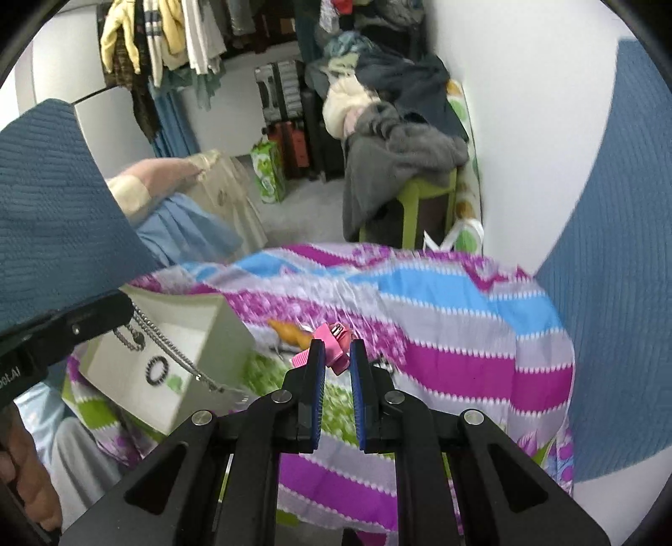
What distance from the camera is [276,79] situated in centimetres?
116.1

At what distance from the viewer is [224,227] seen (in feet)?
2.183

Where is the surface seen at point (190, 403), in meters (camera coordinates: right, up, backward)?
(-0.151, -0.130, -0.218)

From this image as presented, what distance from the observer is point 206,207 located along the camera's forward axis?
0.686m

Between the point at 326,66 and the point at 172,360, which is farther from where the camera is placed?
the point at 326,66

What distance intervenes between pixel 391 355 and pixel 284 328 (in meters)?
0.152

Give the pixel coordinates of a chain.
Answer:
(168, 342)

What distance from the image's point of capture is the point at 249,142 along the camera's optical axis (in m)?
2.050

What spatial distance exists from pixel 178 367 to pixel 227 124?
2.321 metres

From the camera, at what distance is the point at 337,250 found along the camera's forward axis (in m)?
0.560

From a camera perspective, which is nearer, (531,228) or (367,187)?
(531,228)

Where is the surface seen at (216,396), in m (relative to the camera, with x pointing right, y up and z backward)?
(-0.143, -0.141, -0.265)

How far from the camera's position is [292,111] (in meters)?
1.325

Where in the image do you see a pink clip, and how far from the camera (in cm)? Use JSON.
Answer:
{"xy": [334, 346], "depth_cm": 12.3}

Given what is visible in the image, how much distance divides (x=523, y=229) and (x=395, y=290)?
0.400 metres

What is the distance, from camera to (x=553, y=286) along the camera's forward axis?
294 mm

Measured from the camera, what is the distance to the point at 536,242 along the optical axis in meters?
0.430

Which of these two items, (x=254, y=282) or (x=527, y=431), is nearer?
(x=527, y=431)

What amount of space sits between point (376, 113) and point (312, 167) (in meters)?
1.007
